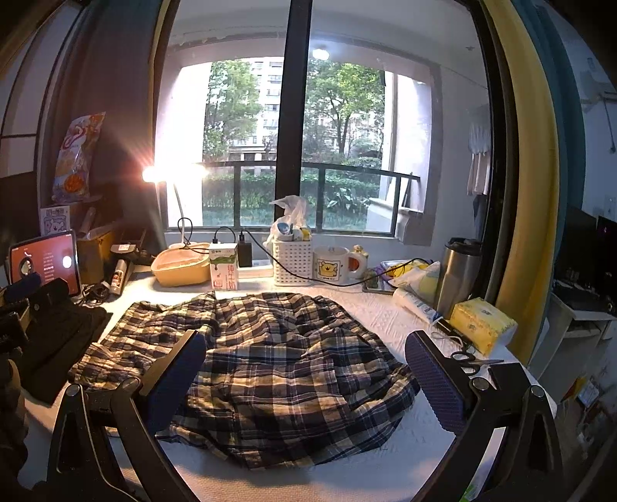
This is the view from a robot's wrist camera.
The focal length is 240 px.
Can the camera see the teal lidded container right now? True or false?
False.
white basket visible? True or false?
True.
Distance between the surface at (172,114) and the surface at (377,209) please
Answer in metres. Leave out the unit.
2.299
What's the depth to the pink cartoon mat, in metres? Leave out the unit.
Not in view.
